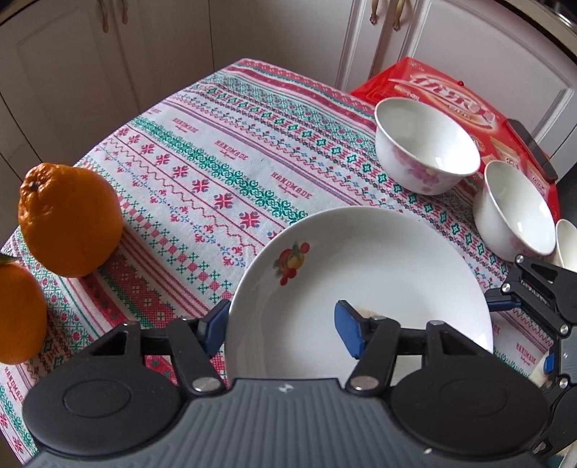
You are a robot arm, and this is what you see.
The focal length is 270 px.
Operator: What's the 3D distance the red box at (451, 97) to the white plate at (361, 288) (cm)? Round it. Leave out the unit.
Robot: 45
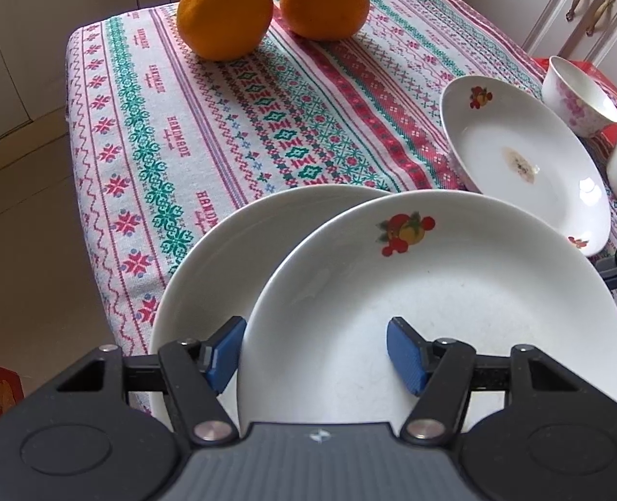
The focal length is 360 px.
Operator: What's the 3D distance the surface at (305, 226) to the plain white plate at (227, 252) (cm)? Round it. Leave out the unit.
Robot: 4
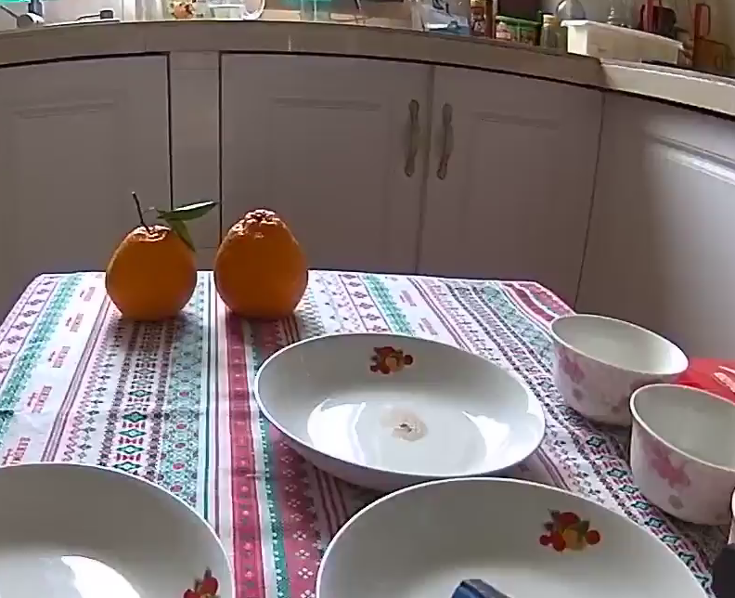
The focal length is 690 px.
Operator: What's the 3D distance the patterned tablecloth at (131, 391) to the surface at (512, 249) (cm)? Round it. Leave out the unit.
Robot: 106
